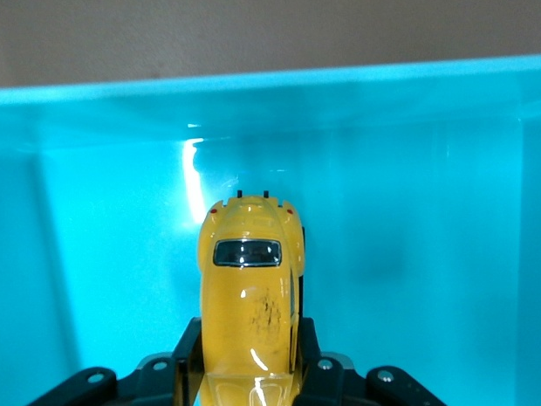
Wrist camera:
How far is the spot at (399, 144) from me, looking through this camera? A rough figure will do.
18 centimeters
Give a pixel on the car, and its distance along the optical axis in cm.
(249, 322), 13 centimeters
In terms of distance to the camera, which is greater: the spot at (93, 35) or the spot at (238, 388)?
The spot at (93, 35)
